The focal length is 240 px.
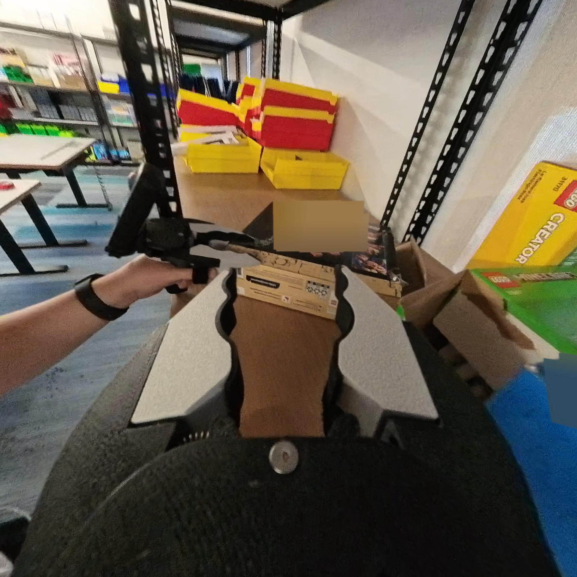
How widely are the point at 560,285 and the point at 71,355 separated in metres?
2.163

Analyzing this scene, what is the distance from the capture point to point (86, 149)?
102.50 inches

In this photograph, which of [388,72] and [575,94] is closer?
[575,94]

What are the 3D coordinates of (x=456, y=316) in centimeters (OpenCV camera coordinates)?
(14.2, 2.4, 20.5)

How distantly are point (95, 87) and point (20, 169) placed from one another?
3300 mm

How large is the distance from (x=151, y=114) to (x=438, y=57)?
2.079ft

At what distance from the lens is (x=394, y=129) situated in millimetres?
691

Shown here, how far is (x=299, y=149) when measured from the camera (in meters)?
1.010

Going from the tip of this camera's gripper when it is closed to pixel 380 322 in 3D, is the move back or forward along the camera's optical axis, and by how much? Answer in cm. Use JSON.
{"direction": "back", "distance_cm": 6.2}

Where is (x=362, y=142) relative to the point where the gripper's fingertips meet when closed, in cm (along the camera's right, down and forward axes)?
(25.6, -49.1, 68.2)

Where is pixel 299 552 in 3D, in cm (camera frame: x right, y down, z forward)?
(0.2, 4.2, 3.9)

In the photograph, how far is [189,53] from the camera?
3291 mm

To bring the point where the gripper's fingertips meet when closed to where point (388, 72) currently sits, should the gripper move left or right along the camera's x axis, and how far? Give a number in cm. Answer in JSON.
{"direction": "right", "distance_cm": 28.7}

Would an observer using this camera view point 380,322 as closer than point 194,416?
No

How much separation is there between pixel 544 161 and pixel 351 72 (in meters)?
0.906

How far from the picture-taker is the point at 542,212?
8.31 inches

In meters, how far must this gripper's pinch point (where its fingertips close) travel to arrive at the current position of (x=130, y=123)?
5.852

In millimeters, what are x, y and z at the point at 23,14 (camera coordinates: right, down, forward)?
(-3881, -4009, 3547)

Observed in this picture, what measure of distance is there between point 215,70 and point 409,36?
15.083 feet

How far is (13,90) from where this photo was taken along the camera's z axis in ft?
13.079

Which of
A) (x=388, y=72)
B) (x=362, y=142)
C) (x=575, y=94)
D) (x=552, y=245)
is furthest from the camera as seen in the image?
(x=362, y=142)

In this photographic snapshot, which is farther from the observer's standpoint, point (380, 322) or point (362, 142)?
point (362, 142)

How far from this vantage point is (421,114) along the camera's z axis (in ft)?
1.906

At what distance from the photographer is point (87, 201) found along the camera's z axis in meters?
3.350

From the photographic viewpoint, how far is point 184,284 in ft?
1.219

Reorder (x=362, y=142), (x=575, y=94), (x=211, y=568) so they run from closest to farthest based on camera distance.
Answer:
(x=211, y=568) → (x=575, y=94) → (x=362, y=142)
